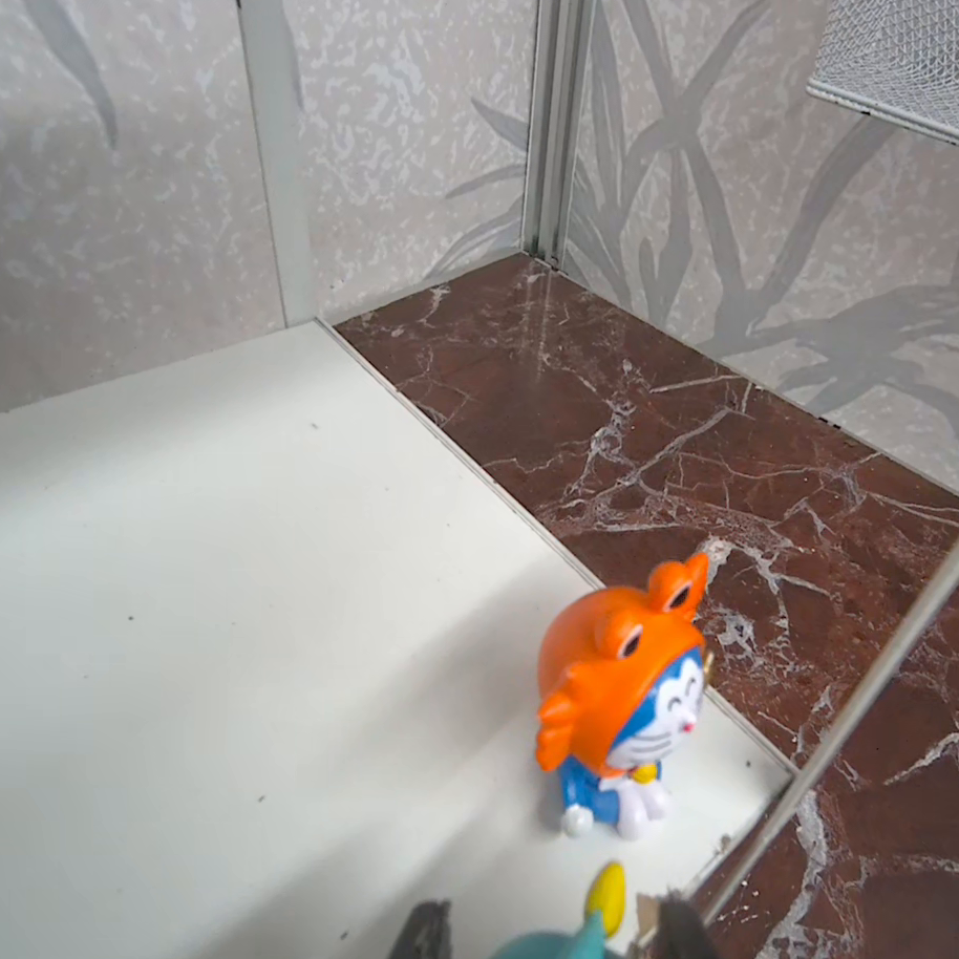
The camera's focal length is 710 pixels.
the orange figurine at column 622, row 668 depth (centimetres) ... 10.7
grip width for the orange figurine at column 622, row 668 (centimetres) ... 2.6
